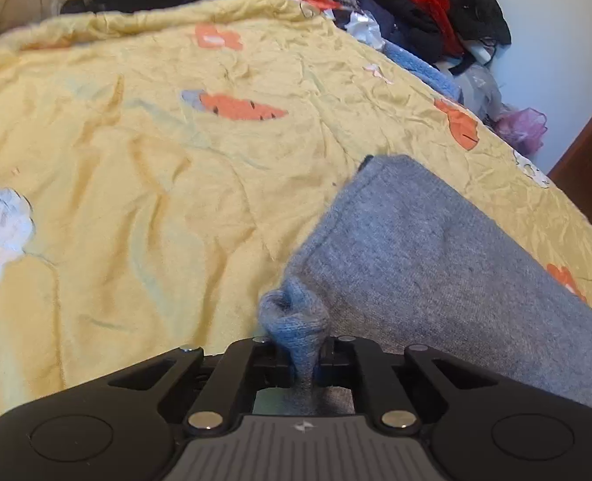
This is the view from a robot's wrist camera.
The camera is separated from the spot at pixel (137, 357) by 5.0 inches.
The estimated depth of the yellow bedspread near (132, 171) from the camera is 7.4 inches.
The scene depth at the spot at pixel (193, 358) is 3.5 inches.
In this image, the depth of the grey knitted garment near (431, 259) is roughly 8.0 inches.
The camera is separated from the spot at pixel (64, 384) by 4.1 inches.
By my estimate, the spot at pixel (390, 48) is 29.1 inches from the camera.
In this photo, of the spot at pixel (369, 186) and the spot at pixel (402, 258), the one closer to the camera is the spot at pixel (402, 258).
The spot at pixel (578, 207) sits 66.0 inches from the camera.
